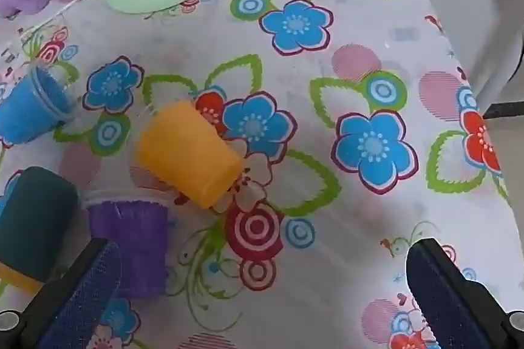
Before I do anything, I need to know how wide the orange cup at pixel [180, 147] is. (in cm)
Approximately 8.1 centimeters.
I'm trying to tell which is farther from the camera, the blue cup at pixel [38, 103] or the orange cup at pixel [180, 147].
It would be the blue cup.
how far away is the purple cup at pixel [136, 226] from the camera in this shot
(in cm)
25.3 centimeters, roughly.
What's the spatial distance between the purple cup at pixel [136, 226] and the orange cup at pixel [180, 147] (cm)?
Just about 7.1 centimeters.
